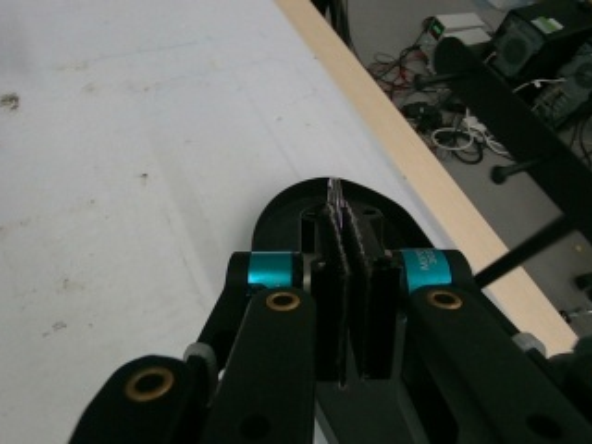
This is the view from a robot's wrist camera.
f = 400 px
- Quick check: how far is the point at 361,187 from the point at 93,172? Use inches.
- About 9.6 in.
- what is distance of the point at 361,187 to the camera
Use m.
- Its depth is about 0.368 m.
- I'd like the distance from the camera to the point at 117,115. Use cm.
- 40.0 cm, roughly.
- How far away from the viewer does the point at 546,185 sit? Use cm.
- The depth is 20.7 cm.
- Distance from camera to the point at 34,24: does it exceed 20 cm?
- Yes
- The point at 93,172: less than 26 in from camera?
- Yes
